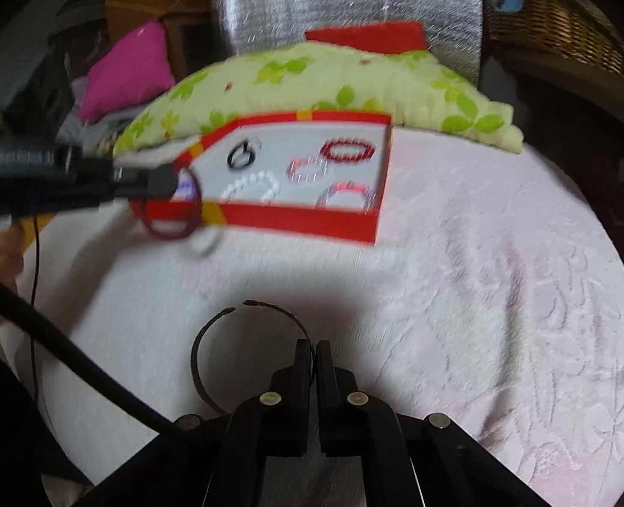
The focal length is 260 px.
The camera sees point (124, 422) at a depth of 11 cm.
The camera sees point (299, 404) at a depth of 7 cm.
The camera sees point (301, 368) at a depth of 9 cm.
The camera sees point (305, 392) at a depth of 8 cm.
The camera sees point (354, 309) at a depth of 16 cm.
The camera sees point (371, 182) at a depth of 25 cm.
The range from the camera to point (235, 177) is 29 cm.
